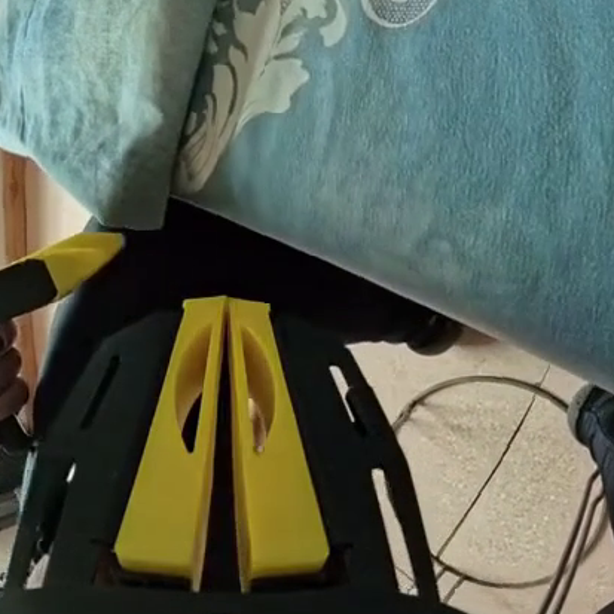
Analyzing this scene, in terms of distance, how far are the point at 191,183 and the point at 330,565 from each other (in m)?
0.268

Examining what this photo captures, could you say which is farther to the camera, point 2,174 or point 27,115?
point 2,174

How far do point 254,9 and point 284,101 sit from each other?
7.2cm

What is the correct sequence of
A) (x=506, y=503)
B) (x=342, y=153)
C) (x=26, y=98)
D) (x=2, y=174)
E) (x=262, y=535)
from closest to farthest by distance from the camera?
(x=262, y=535) < (x=342, y=153) < (x=26, y=98) < (x=506, y=503) < (x=2, y=174)

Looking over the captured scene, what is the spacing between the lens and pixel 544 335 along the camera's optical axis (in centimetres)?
16.6

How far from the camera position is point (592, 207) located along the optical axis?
0.447 ft

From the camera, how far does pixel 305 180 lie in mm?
213

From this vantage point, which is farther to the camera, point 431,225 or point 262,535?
point 431,225

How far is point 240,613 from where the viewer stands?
46 millimetres

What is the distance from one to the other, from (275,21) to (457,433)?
2.829ft

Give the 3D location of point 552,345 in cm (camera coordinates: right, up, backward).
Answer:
(10.6, -1.6, -16.6)

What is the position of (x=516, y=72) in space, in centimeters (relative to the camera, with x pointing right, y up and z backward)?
(8.7, 9.1, -14.2)

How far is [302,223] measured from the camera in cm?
22.8

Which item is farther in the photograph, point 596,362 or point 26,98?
point 26,98

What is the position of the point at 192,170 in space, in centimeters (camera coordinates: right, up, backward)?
(-7.7, 9.6, -27.2)

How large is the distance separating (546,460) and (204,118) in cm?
84.7

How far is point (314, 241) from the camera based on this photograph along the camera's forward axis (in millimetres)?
231

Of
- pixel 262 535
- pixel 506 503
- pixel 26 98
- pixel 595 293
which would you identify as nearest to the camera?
pixel 262 535

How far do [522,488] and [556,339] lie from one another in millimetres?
798

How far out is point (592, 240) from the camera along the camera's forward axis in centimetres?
13.8

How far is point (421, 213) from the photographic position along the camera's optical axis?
0.179 meters

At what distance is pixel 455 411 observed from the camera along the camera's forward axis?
0.866 m
